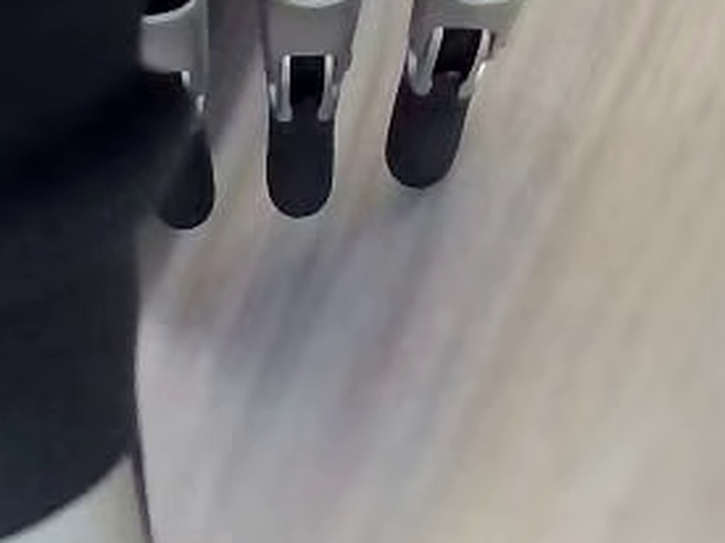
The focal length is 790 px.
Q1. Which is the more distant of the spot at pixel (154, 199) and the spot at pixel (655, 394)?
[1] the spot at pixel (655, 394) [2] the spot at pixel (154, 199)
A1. 1

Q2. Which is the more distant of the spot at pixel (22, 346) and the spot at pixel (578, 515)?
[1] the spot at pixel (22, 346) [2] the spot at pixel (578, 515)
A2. 2

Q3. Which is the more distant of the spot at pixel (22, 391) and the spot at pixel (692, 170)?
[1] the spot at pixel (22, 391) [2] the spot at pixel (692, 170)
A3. 2

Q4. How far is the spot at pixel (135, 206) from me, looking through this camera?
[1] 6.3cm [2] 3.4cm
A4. 1

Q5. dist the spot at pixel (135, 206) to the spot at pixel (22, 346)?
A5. 1.4cm

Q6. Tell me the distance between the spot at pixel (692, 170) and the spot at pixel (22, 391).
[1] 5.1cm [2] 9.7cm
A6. 2

